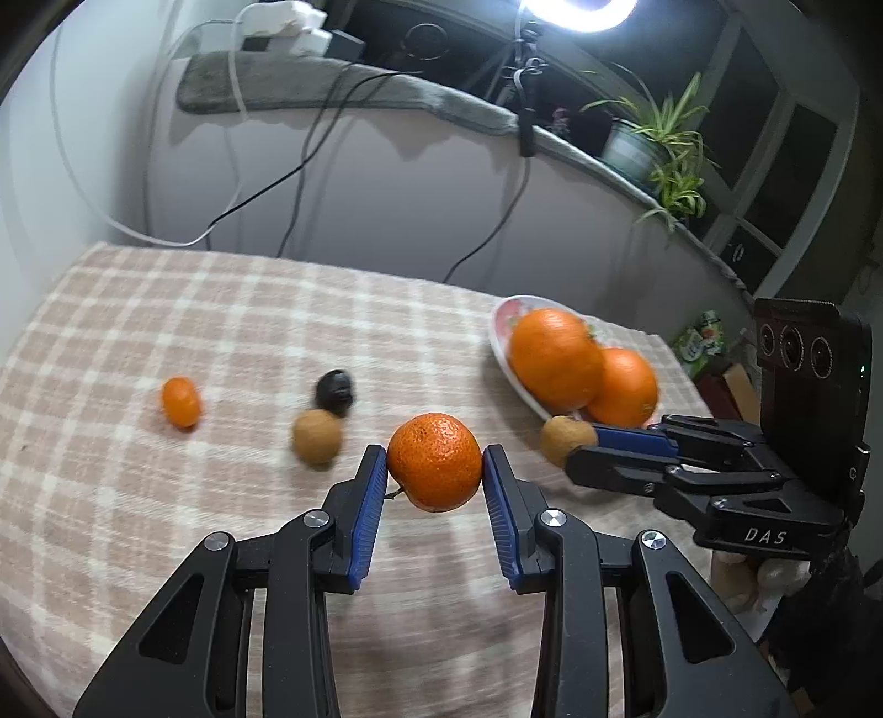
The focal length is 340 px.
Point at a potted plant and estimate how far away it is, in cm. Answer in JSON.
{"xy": [645, 141], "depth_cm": 42.7}
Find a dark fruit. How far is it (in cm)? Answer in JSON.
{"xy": [335, 397], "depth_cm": 18.5}
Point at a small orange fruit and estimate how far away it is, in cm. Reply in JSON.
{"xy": [434, 457], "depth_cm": 10.4}
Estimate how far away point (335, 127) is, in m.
0.327
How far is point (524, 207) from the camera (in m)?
0.458
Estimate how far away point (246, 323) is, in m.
0.213
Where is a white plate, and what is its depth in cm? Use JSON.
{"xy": [510, 310], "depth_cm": 29.7}
